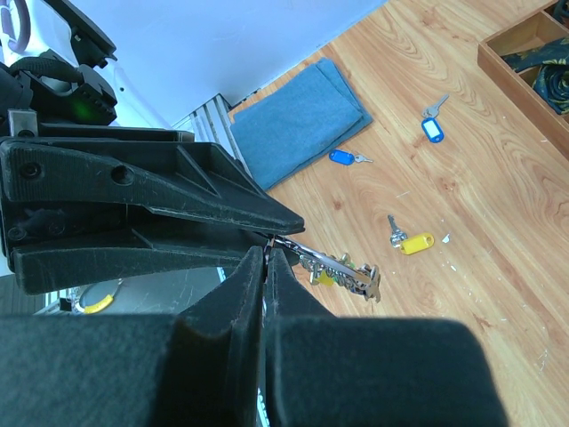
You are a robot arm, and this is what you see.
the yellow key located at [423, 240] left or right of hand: right
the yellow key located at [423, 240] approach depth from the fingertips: 20.7 cm
